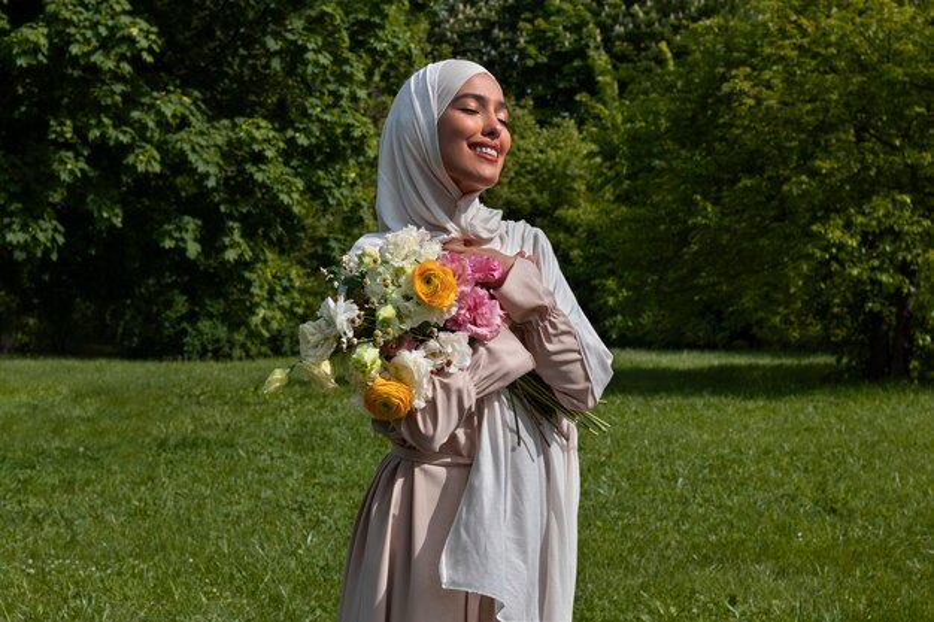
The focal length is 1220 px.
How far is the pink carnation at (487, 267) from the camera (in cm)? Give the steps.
Edges: (470, 269), (503, 269)
Real span ≈ 8.2 cm
Span in pixels = 503 − 470 = 33 px
Depth = focal length × real span ÷ span in pixels = 1220 × 8.2 ÷ 33 = 303.2 cm
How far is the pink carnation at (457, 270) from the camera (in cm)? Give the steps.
Edges: (445, 251), (468, 285)
Real span ≈ 10.0 cm
Span in pixels = √((468 − 445)² + (285 − 251)²) = 41 px
Depth = focal length × real span ÷ span in pixels = 1220 × 10.0 ÷ 41 = 297.6 cm
